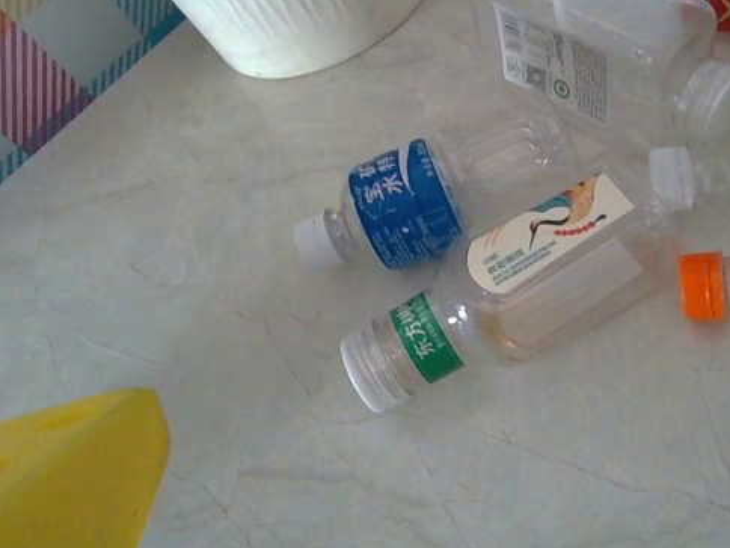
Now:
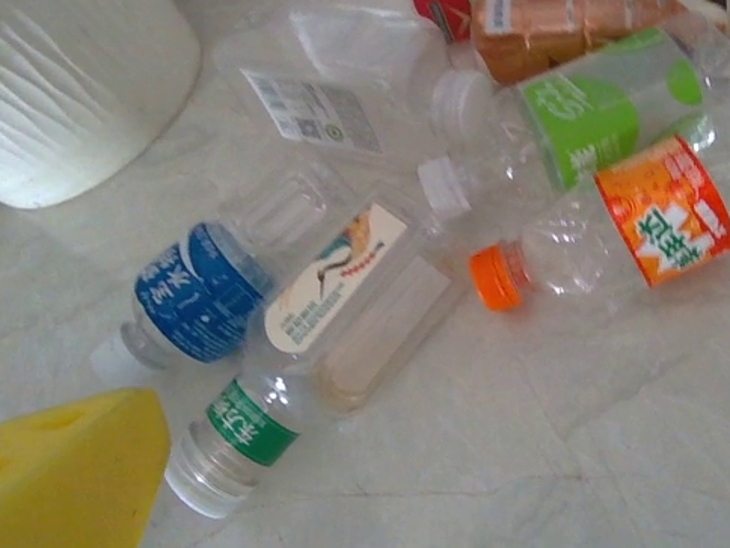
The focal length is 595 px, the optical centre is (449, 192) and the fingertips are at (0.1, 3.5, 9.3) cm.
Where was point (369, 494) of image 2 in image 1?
[513, 444]
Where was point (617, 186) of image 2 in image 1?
out of view
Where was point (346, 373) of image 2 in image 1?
[519, 325]
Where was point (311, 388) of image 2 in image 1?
[488, 328]
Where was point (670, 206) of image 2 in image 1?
out of view
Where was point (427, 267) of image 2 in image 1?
[622, 250]
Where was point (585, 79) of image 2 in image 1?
out of view
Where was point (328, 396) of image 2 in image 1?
[496, 340]
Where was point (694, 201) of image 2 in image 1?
out of view
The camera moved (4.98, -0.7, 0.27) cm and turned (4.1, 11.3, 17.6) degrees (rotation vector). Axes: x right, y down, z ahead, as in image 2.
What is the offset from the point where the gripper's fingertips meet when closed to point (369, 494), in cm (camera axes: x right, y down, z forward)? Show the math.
In image 1: (513, 444)
Lens distortion: small
Without the rotation = (513, 444) rotated by (-4.1, -11.3, -17.6) degrees = (478, 477)
Shift in x = 478 − 369 = 109 px
Pixels from centre = 478 − 449 = 29 px
Depth = (focal length × move right − pixels from centre × move ahead) ÷ shift = (595 × 4.98 − 29 × 0.27) ÷ 109 = (2963.1 − 7.83) ÷ 109 = 2955.27 ÷ 109 = 27.1 cm
Right of the camera ≈ -3.7 cm
Down from the camera ≈ 13.9 cm
Offset = (right, down, depth) − fingertips = (-3.7, 13.9, 27.1) − (0.1, 3.5, 9.3) = (-3.8, 10.4, 17.8) cm
Is that point where the fingertips would close? no
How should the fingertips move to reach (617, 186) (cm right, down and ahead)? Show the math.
In image 1: out of view, so can't triangulate
Depth by eye ≈ 25.0 cm
Right of the camera = (x − centre x) × depth ÷ focal length = (617 − 449) × 25.0 ÷ 595 = 7.1 cm
Down from the camera = (y − centre y) × depth ÷ focal length = (186 − 192) × 25.0 ÷ 595 = -0.3 cm
Offset = (right, down, depth) − fingertips = (7.1, -0.3, 25.0) − (0.1, 3.5, 9.3) = (7.0, -3.8, 15.7) cm
Is that point where the fingertips would close? no
